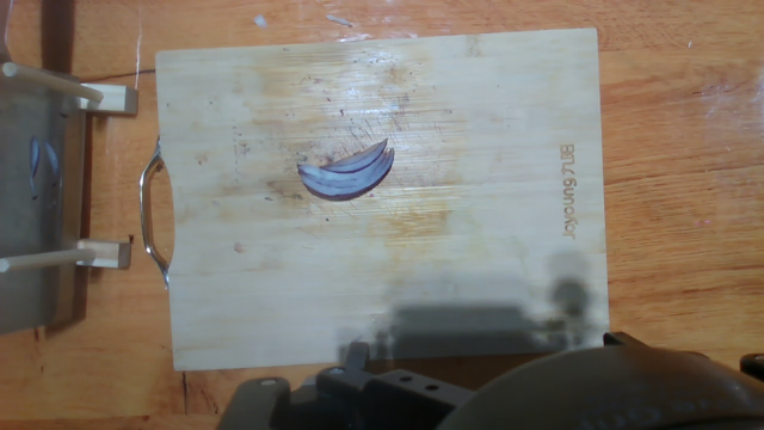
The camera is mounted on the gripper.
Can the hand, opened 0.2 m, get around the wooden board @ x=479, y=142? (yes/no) no
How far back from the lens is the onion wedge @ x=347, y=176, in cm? 40.2 cm
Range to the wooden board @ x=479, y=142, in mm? 405 mm
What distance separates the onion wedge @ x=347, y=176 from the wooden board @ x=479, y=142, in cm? 10.2 cm
